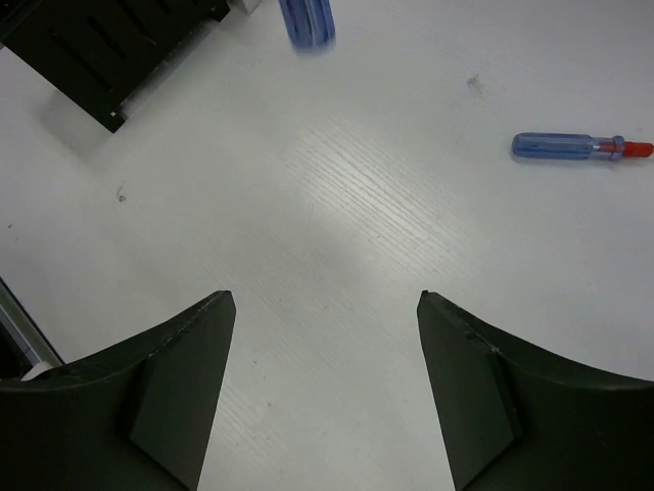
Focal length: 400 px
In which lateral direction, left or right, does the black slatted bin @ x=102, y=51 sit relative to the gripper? Left
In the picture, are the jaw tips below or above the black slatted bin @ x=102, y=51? Below
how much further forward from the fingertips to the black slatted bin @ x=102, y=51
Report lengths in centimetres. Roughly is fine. 29 cm
